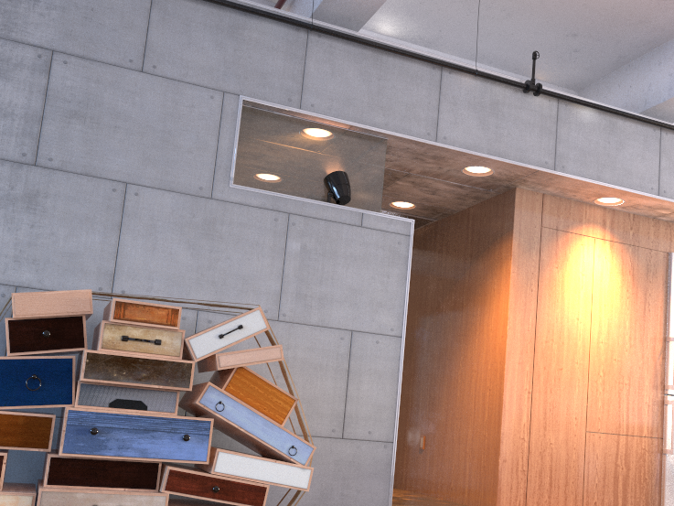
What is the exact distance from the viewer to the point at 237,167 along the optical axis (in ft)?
17.3

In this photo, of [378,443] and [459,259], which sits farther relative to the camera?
[459,259]

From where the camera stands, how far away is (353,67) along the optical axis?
557cm

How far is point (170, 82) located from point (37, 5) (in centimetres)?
84

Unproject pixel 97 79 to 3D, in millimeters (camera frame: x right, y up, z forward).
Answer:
(-1409, 1019, 4958)

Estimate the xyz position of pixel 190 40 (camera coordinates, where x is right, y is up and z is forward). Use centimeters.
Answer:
(-90, 131, 520)

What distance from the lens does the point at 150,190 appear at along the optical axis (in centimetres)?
496

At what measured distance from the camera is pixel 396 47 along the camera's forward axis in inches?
225

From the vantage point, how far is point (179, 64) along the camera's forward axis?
203 inches

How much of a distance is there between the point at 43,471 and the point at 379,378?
6.91ft

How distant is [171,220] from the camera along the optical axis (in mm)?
4968

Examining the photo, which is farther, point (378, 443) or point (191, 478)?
point (378, 443)

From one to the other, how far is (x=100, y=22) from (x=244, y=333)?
2168mm

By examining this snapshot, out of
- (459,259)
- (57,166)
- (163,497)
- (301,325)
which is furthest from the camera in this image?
(459,259)

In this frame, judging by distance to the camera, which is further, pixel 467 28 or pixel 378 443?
pixel 467 28

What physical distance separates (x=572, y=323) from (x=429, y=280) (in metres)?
1.63

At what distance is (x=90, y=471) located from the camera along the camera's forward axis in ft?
12.9

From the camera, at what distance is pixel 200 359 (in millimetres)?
4112

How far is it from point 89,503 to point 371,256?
239cm

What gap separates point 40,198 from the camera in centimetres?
474

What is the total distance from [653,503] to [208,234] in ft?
14.1

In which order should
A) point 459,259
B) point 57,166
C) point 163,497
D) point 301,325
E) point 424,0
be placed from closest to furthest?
point 163,497, point 57,166, point 301,325, point 424,0, point 459,259

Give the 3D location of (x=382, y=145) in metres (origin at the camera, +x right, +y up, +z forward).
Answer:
(0.32, 0.74, 5.68)
